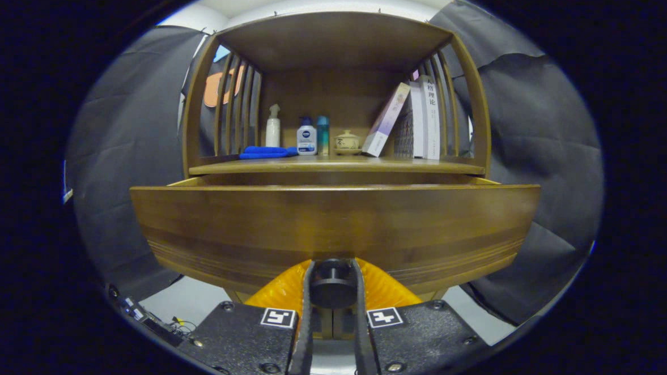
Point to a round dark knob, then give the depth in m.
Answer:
(332, 285), 0.100 m

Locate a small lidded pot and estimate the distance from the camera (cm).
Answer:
[347, 142], 49.7 cm

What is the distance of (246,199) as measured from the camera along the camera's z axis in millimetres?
131

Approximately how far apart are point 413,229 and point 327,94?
1.889ft

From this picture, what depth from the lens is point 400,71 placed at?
49.3 cm

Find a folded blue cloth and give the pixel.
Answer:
(266, 151)

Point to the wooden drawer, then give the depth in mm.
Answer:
[331, 226], 134 mm

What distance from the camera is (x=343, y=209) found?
132 millimetres

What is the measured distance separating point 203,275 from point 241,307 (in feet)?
0.48

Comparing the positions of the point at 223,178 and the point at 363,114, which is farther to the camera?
the point at 363,114

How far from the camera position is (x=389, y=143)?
571 millimetres

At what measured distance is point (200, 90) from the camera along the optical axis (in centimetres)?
23.8

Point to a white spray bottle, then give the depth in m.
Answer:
[273, 126], 0.525 m

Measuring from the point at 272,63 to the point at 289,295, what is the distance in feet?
2.20

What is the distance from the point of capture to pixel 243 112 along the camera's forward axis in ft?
1.53

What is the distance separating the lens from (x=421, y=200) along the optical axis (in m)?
0.13

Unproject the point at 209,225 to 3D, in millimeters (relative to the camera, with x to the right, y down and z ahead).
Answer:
(-115, 40, 136)

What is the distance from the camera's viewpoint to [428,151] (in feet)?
1.31

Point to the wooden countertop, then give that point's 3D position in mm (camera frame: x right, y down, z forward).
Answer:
(336, 165), at (4, -35, 253)

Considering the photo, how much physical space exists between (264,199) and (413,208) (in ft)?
0.38

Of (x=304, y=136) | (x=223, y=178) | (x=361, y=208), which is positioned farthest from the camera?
(x=304, y=136)

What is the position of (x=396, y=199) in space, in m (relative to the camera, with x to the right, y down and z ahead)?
(0.047, 0.010, 0.131)

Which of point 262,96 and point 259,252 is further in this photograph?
point 262,96
